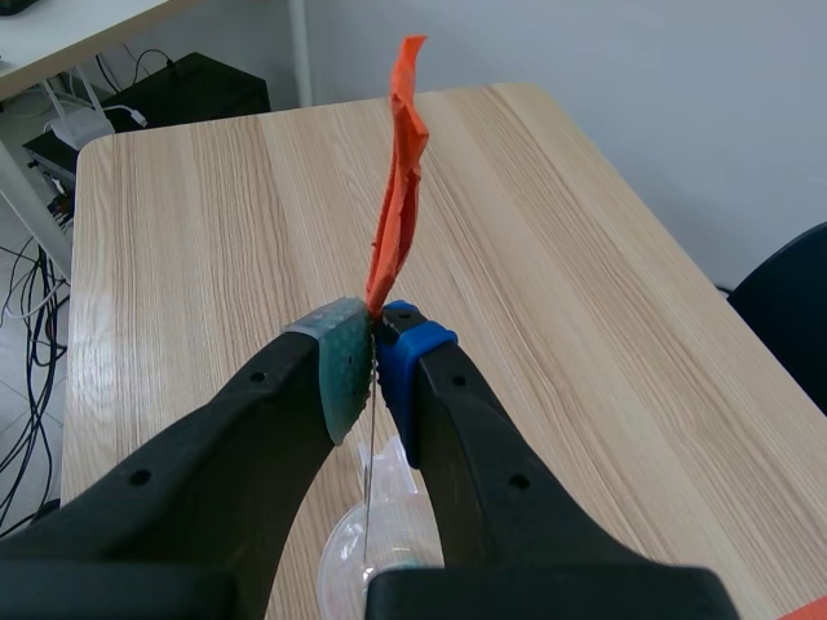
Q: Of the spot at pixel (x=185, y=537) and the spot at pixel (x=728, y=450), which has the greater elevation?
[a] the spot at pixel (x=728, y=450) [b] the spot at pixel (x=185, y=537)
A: b
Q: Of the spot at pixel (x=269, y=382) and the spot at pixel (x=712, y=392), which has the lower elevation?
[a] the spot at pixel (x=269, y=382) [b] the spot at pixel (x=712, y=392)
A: b
